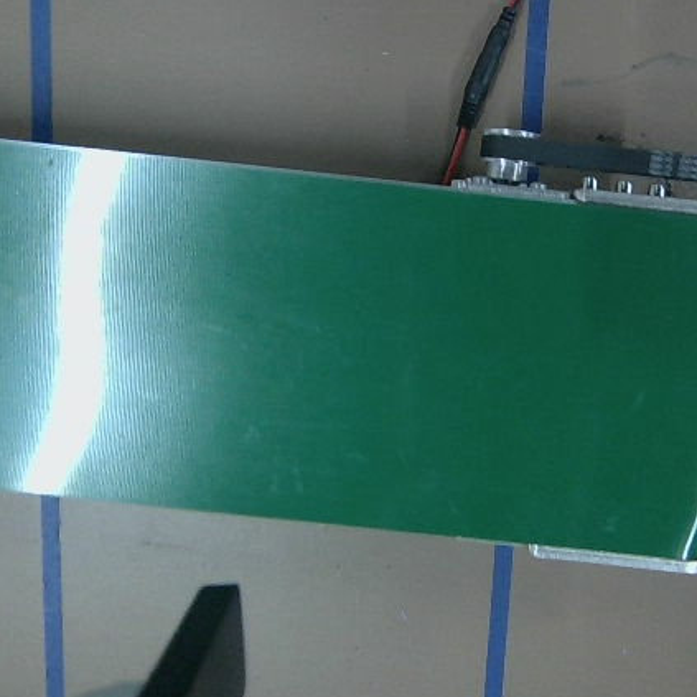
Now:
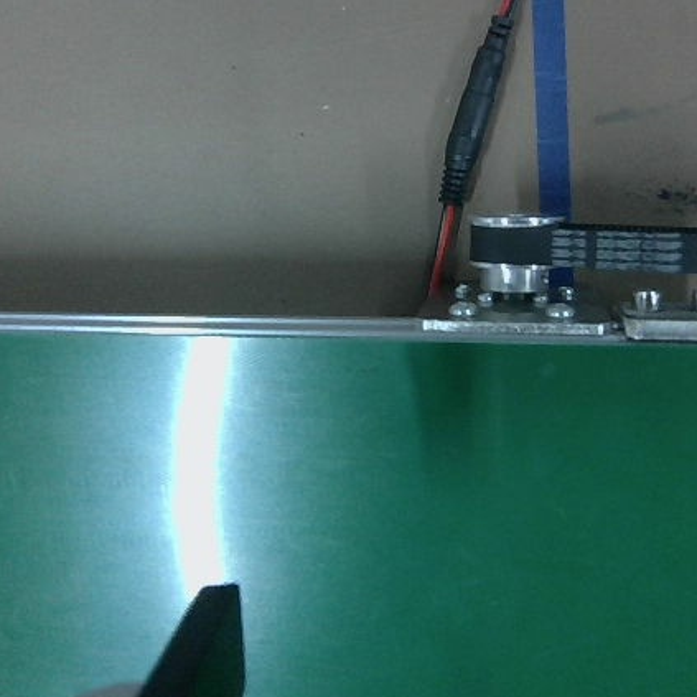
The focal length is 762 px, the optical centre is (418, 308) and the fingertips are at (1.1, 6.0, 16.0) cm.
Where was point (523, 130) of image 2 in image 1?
[514, 85]
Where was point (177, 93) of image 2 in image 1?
[282, 30]
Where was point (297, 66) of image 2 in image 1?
[369, 23]
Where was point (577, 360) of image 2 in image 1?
[546, 212]
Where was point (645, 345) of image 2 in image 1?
[588, 205]
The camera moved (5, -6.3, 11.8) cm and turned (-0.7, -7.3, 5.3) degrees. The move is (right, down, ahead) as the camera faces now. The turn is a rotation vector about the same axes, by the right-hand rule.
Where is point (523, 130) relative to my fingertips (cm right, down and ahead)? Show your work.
Match in image 1: (514, 85)
Lens distortion: small
Without the rotation = (514, 85) rotated by (0.7, 7.3, -5.3) degrees = (593, 57)
Shift in y = 57 - 130 = -73 px
Pixels from centre = 57 - 308 = -251 px
Depth = (focal length · move down - pixels from centre · move ahead) / shift = (762 · (-6.3) - (-251) · 11.8) / (-73) = (-4800.6 - (-2961.8)) / (-73) = -1838.8 / (-73) = 25.2 cm
Right of the camera = (x - centre x) · depth / focal length = (523 - 418) · 25.2 / 762 = 3.5 cm
Down from the camera = (y - centre y) · depth / focal length = (130 - 308) · 25.2 / 762 = -5.9 cm
Offset = (right, down, depth) - fingertips = (3.5, -5.9, 25.2) - (1.1, 6.0, 16.0) = (2.4, -11.9, 9.2) cm
Between the fingers? no
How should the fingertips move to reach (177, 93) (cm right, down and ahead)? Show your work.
Match in image 1: (282, 30)
Lens distortion: small
Without the rotation = (282, 30) rotated by (0.7, 7.3, -5.3) degrees = (355, 33)
Shift in x = 355 - 177 = 178 px
Pixels from centre = 355 - 418 = -63 px
Depth = (focal length · move right - pixels from centre · move ahead) / shift = (762 · 5 - (-63) · 11.8) / 178 = (3810 - (-743.4)) / 178 = 4553.4 / 178 = 25.6 cm
Right of the camera = (x - centre x) · depth / focal length = (177 - 418) · 25.6 / 762 = -8.1 cm
Down from the camera = (y - centre y) · depth / focal length = (93 - 308) · 25.6 / 762 = -7.2 cm
Offset = (right, down, depth) - fingertips = (-8.1, -7.2, 25.6) - (1.1, 6.0, 16.0) = (-9.2, -13.2, 9.6) cm
Between the fingers? no
